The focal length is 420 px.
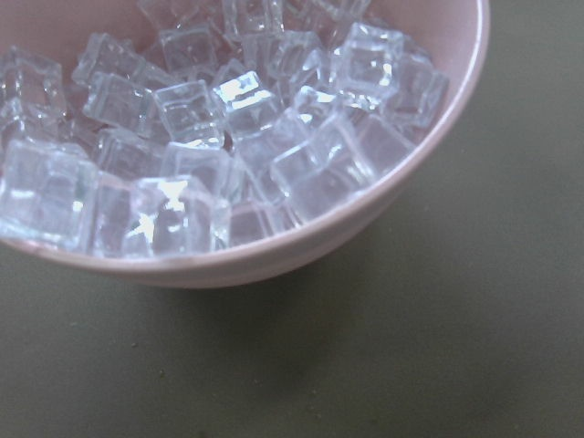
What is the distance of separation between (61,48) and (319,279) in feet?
0.532

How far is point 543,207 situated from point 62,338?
24.0cm

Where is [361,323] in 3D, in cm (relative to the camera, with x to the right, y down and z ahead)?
(3.1, 4.6, 19.1)

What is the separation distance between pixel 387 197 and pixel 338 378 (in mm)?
94

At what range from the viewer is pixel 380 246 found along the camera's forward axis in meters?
0.206

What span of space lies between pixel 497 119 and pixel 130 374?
228mm

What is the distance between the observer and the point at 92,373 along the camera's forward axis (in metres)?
0.191

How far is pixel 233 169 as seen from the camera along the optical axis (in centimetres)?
13.6

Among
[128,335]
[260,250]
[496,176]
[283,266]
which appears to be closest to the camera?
[260,250]

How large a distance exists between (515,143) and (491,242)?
0.061m

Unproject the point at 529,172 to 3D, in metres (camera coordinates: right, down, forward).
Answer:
(0.122, -0.025, 0.217)

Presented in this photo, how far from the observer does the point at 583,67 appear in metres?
0.244

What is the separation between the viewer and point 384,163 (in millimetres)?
126

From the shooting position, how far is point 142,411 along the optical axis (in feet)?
0.597

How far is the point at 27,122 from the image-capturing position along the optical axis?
0.167 meters

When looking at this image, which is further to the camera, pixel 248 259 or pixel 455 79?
pixel 455 79

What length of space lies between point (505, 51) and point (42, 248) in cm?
26.4

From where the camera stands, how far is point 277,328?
193 millimetres

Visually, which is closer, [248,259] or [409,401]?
[248,259]

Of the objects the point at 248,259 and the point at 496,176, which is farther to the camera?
the point at 496,176

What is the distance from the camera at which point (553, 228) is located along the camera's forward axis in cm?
20.3

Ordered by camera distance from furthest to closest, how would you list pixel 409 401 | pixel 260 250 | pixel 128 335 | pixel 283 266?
pixel 128 335
pixel 409 401
pixel 283 266
pixel 260 250

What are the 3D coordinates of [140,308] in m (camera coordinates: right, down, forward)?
(-0.073, 0.042, 0.203)
